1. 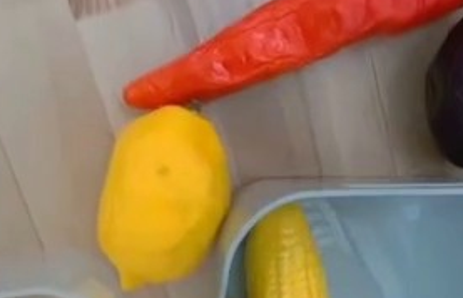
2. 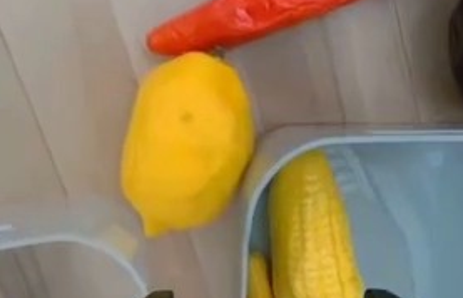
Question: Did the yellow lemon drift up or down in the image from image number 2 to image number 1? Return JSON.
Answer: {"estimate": "down"}

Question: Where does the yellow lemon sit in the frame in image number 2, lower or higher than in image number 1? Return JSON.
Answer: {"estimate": "higher"}

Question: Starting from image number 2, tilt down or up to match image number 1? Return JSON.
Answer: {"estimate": "up"}

